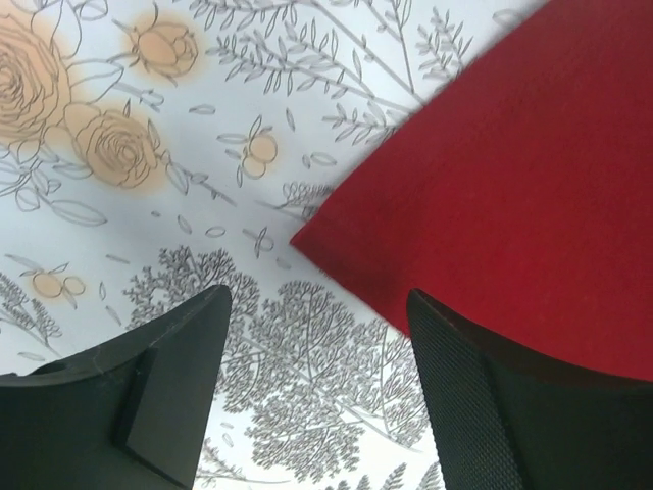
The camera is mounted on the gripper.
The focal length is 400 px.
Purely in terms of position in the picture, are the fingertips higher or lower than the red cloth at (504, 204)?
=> lower
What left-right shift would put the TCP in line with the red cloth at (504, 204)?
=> 7.2 centimetres to the right
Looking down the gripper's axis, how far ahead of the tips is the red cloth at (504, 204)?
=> 2.9 centimetres
